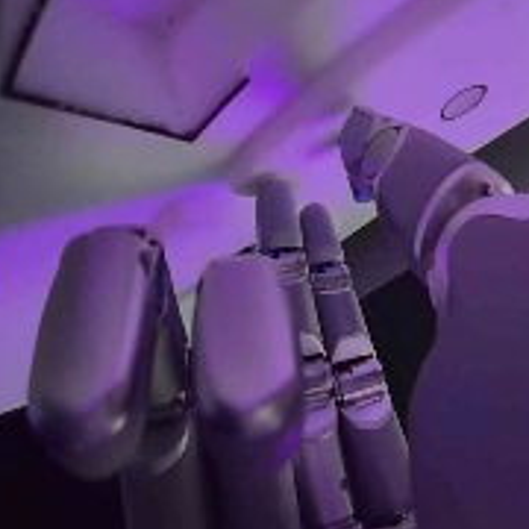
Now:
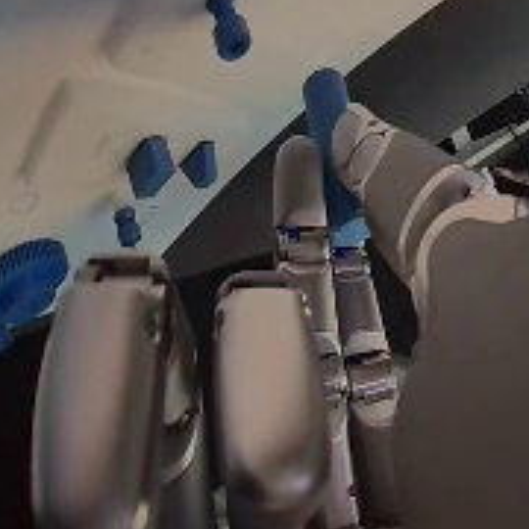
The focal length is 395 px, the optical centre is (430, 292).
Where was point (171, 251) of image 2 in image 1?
hidden
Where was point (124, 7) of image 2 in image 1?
[252, 133]
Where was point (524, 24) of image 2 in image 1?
out of view
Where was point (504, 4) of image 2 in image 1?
out of view
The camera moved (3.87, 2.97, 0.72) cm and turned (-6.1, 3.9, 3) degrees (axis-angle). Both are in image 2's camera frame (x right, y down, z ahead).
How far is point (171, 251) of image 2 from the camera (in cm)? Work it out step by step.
In image 1: hidden, so can't triangulate
Estimated depth ~ 33.9 cm
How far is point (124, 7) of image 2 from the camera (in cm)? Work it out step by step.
In image 1: (252, 133)
Lens distortion: too large to triangulate
Estimated depth ~ 9.8 cm
